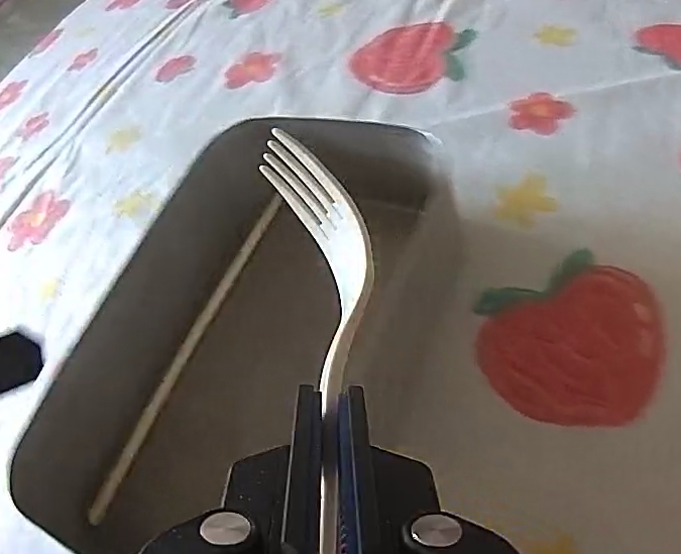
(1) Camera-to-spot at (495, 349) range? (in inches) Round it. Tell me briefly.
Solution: About 10 inches from the camera.
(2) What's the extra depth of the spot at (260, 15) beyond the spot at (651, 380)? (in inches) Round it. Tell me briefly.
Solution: My estimate is 10 inches.
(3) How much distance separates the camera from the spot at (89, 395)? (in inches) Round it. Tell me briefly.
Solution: The spot at (89, 395) sits about 10 inches away.
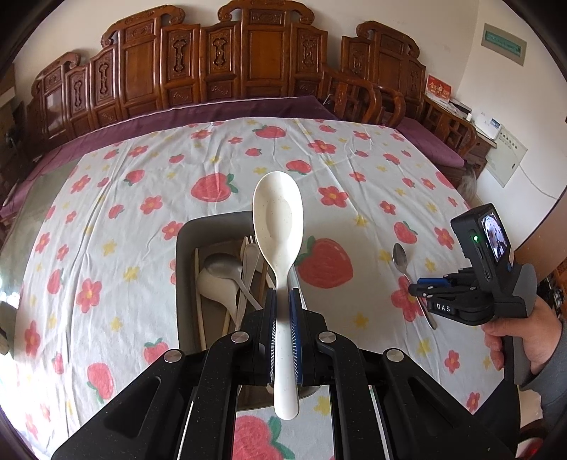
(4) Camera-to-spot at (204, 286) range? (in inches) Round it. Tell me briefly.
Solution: About 9 inches from the camera.
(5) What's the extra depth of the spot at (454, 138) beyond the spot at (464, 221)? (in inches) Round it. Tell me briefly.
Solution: My estimate is 32 inches.
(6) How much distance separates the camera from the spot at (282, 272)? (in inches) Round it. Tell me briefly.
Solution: The spot at (282, 272) sits about 5 inches away.
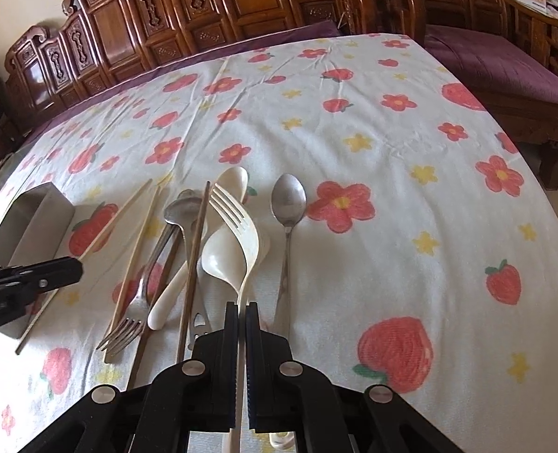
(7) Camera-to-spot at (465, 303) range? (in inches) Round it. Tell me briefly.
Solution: About 6 inches from the camera.
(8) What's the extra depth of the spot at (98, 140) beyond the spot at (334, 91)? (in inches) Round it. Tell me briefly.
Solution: My estimate is 4 inches.
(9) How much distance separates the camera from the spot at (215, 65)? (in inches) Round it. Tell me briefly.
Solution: The spot at (215, 65) sits about 21 inches away.
